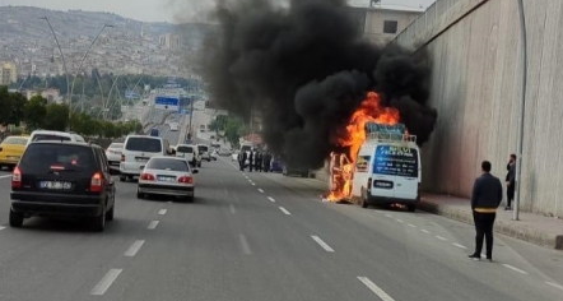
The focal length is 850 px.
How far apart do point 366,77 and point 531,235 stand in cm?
2427

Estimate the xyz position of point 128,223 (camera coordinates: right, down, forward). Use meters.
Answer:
(-3.12, 1.49, 17.58)

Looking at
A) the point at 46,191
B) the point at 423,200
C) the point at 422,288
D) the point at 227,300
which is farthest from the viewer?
the point at 423,200

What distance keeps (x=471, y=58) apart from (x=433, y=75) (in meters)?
7.58

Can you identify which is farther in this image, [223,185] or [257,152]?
[257,152]

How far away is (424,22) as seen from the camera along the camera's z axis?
163 ft

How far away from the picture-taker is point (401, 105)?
42819 millimetres

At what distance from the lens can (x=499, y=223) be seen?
22.8 meters

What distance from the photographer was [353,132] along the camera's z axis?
1640 inches

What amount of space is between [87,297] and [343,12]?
3847cm

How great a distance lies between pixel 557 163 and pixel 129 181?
17.9 m

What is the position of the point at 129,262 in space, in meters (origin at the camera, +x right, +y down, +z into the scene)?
(-2.09, 1.53, 11.89)

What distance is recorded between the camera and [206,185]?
3753cm

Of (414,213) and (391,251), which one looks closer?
(391,251)

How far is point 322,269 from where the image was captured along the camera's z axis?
40.7ft

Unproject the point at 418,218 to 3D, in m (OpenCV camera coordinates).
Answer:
(4.29, 2.14, 26.66)

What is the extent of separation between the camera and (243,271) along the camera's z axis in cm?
1169

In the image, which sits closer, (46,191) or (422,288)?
(422,288)

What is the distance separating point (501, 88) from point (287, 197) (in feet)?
30.9

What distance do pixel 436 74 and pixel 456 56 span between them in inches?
160

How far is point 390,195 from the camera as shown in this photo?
29.8 metres

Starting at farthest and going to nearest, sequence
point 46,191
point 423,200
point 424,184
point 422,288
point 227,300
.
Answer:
point 424,184 → point 423,200 → point 46,191 → point 422,288 → point 227,300

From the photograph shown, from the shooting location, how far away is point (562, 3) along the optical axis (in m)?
26.5
